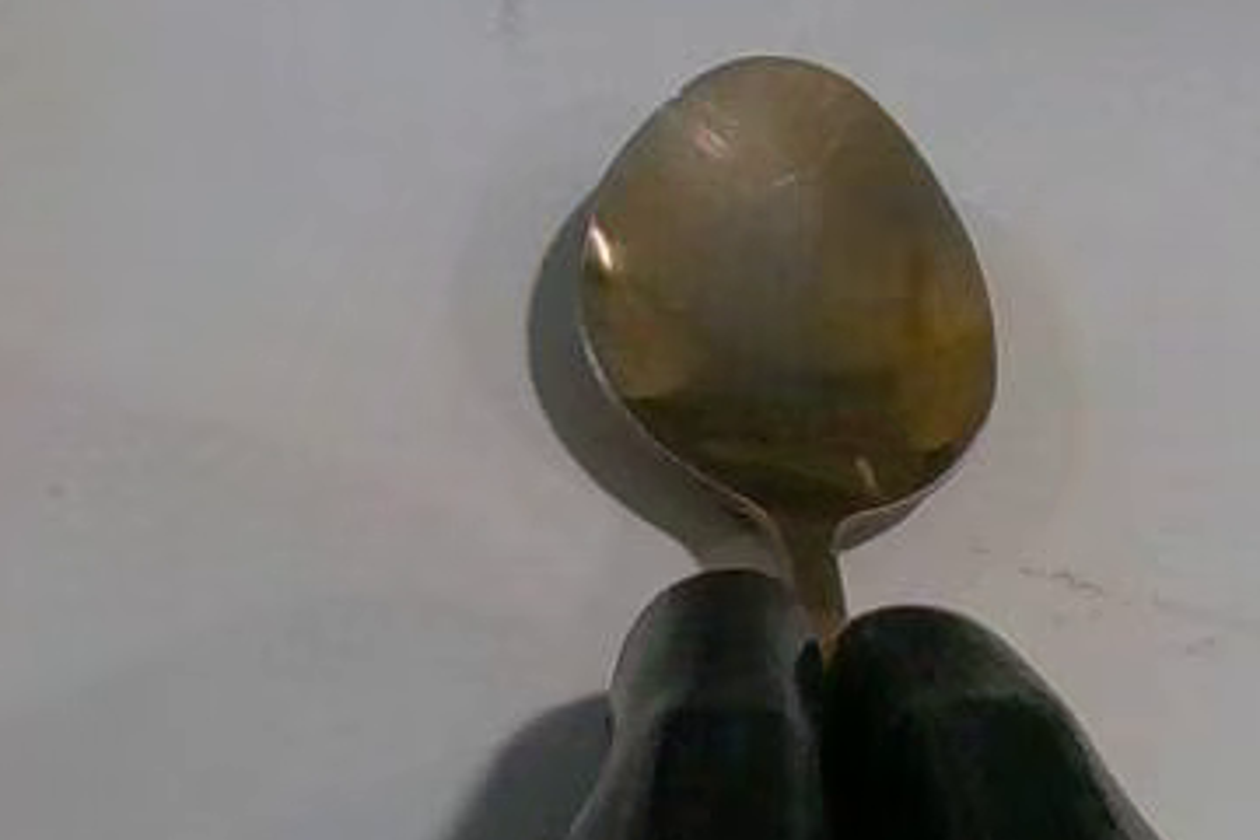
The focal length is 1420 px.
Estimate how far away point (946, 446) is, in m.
0.122
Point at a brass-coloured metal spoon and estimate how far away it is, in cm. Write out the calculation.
Location: (789, 323)
Endpoints: (628, 141), (954, 468)
Apparent size = √((954 - 628)² + (468 - 141)²) = 462 px
True size ≈ 4.1 cm
Distance = focal length × true size / apparent size = 1420 × 4.1 / 462 = 12.6 cm
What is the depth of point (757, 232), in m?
0.125
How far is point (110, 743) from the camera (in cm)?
10.5
